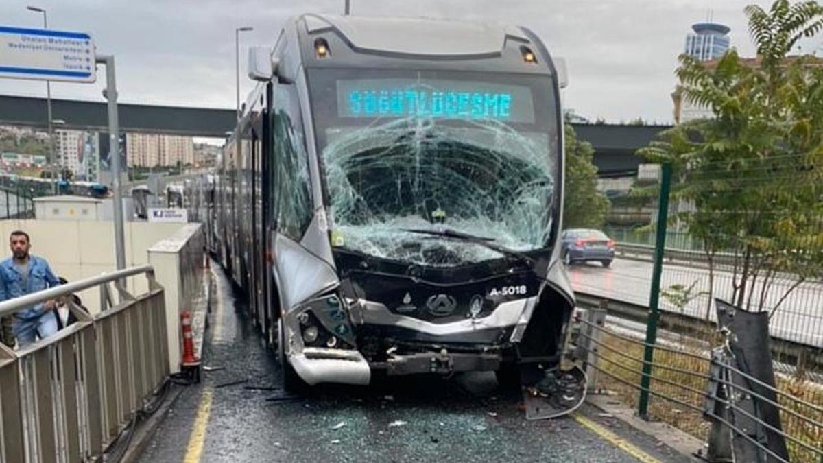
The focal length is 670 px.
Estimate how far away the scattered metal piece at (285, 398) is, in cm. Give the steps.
Edge pixels: (265, 398), (301, 396)
True size ~ 34.8 cm
Size in the image = sqrt((301 - 265)**2 + (398 - 396)**2) = 36 px
Distance = focal length * true size / size in the image = 670 * 34.8 / 36 = 647.7 cm
